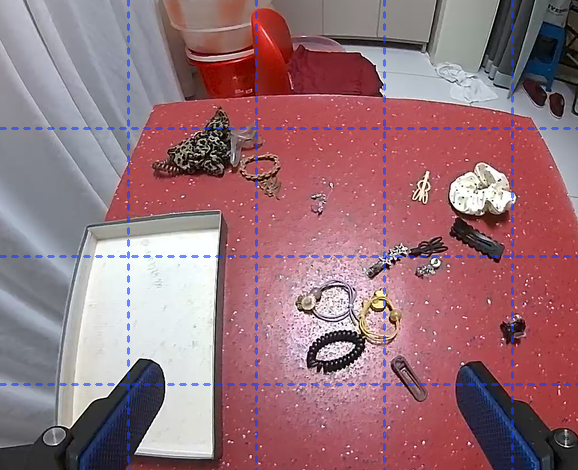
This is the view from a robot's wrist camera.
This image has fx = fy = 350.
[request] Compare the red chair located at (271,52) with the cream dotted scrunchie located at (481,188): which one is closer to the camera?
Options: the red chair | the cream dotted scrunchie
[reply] the cream dotted scrunchie
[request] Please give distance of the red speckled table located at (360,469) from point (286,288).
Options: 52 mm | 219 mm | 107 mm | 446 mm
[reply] 219 mm
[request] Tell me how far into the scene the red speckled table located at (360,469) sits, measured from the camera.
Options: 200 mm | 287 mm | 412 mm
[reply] 287 mm
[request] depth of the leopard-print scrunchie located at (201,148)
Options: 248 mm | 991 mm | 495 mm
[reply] 495 mm
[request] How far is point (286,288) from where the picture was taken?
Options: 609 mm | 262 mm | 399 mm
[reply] 399 mm
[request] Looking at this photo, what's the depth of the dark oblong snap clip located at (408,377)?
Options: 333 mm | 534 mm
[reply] 333 mm
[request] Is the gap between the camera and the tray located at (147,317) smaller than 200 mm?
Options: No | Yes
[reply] No
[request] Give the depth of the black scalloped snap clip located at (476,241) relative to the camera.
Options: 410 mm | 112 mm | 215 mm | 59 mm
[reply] 410 mm
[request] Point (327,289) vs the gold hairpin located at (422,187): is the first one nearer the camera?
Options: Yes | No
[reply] Yes
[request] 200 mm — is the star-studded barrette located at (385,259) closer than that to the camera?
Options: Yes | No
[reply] No
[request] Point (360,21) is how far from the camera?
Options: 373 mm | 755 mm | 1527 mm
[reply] 1527 mm
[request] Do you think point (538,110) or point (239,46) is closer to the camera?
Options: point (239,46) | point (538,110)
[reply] point (239,46)
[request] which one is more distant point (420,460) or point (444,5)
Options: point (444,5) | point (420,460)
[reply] point (444,5)
